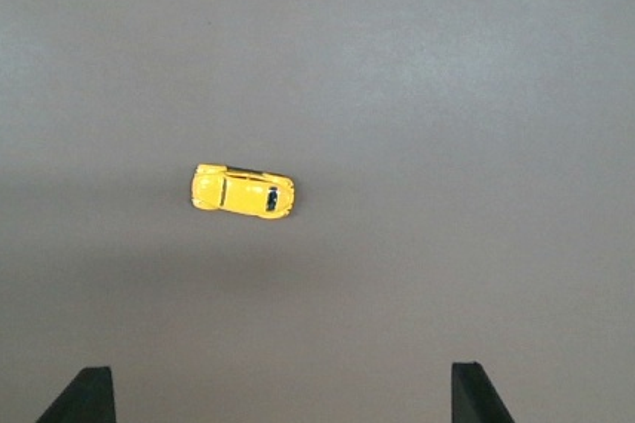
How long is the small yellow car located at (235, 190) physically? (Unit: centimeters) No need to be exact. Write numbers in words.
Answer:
ten centimetres
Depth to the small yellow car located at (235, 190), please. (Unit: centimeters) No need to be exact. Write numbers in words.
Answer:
fifty-seven centimetres
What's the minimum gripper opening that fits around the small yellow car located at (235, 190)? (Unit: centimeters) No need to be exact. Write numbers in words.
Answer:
four centimetres
